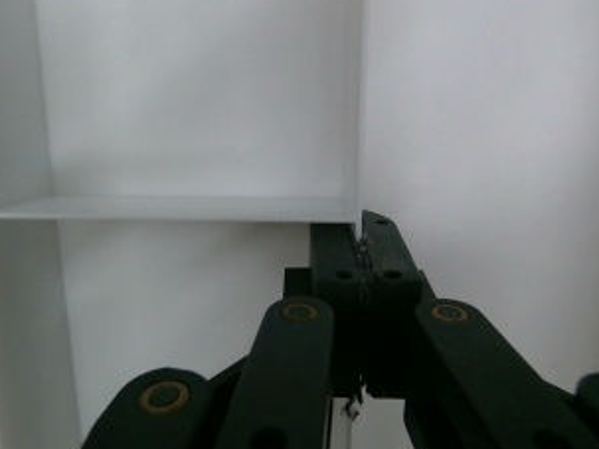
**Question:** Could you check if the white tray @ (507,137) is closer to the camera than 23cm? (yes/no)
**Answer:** yes

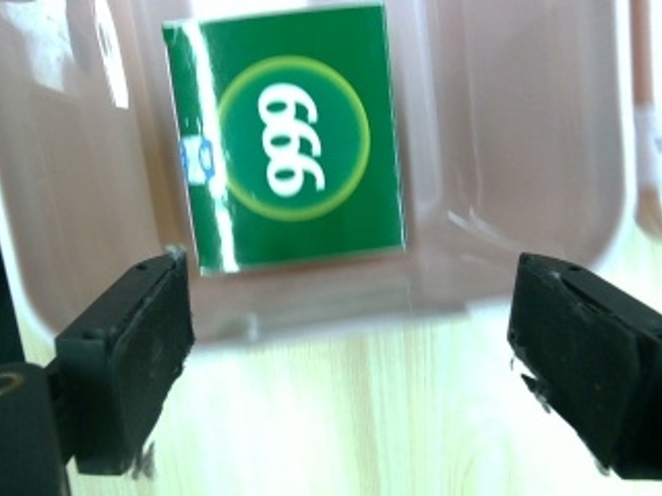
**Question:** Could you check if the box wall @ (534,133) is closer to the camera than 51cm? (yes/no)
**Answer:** yes

